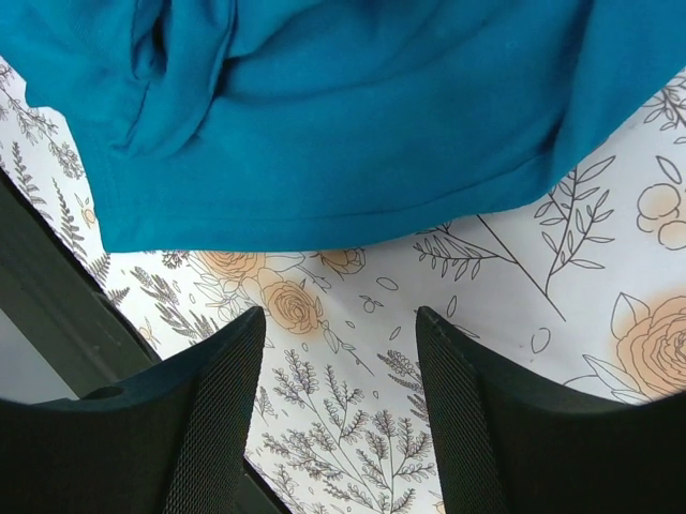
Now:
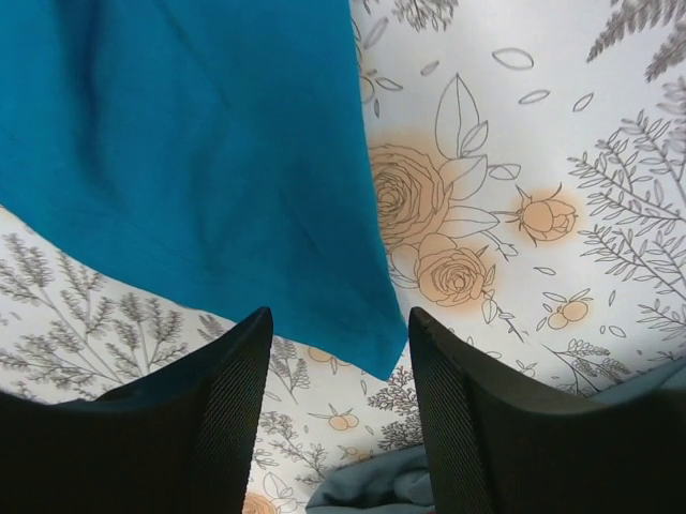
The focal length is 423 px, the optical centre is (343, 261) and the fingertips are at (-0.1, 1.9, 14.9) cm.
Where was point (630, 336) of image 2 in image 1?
out of view
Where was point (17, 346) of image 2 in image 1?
[283, 436]
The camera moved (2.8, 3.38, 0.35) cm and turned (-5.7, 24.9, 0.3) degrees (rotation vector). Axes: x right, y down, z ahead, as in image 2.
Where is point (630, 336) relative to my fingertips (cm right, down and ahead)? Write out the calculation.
Same point in image 1: out of view, so can't triangulate
Depth ≈ 17.2 cm
Right of the camera ≈ 11.9 cm
Down from the camera ≈ 3.1 cm
Offset = (right, down, depth) − fingertips = (11.9, 3.1, 17.2) − (-0.1, 1.9, 14.9) = (12.0, 1.2, 2.3) cm
Would the fingertips close on that exact spot? no
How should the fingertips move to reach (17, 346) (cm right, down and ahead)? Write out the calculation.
Same point in image 1: (283, 436)
Lens distortion: small
With the camera's turn undone = (283, 436) rotated by (5.7, -24.9, -0.3) degrees = (77, 414)
Disparity in y = 414 − 346 = 68 px
Pixels from centre = 414 − 261 = 153 px
Depth = (focal length × move down − pixels from centre × move ahead) ÷ disparity = (423 × 3.38 − 153 × 0.35) ÷ 68 = (1429.74 − 53.55) ÷ 68 = 1376.19 ÷ 68 = 20.2 cm
Right of the camera ≈ -15.8 cm
Down from the camera ≈ 4.1 cm
Offset = (right, down, depth) − fingertips = (-15.8, 4.1, 20.2) − (-0.1, 1.9, 14.9) = (-15.7, 2.2, 5.3) cm
Would the fingertips close on that exact spot? no
